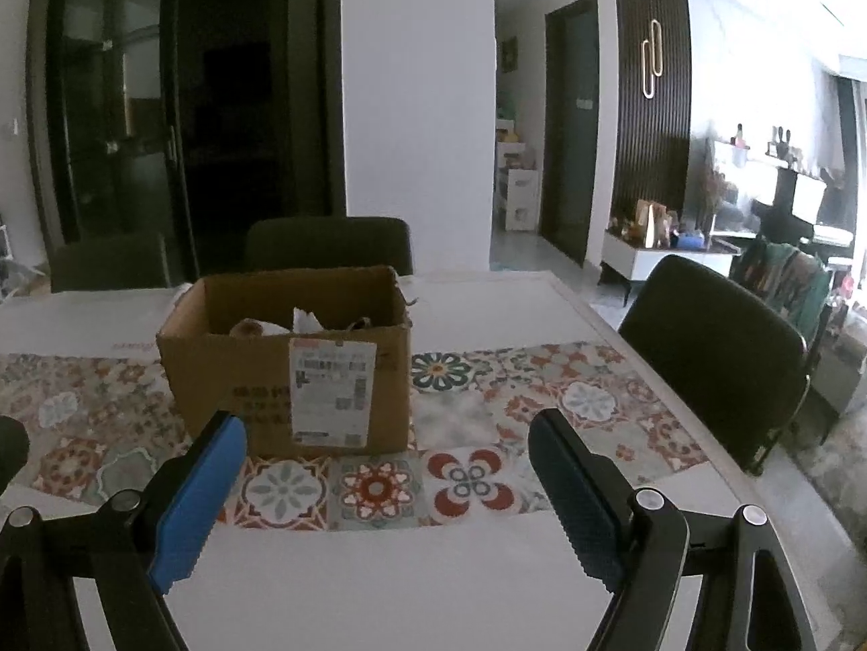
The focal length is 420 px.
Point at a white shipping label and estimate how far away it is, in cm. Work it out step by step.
Location: (333, 375)
Opposite edges: (291, 390), (371, 395)
Apparent size = √((371 − 291)² + (395 − 390)²) = 80 px
Real size ≈ 7.4 cm
Depth = focal length × real size / apparent size = 420 × 7.4 / 80 = 38.9 cm
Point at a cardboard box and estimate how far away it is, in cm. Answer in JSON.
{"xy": [213, 369], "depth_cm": 35.1}
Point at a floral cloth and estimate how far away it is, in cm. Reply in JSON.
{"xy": [102, 424], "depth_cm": 43.0}
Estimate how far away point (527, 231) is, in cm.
375.2
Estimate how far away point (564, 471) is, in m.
0.087
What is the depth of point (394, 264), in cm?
86.9
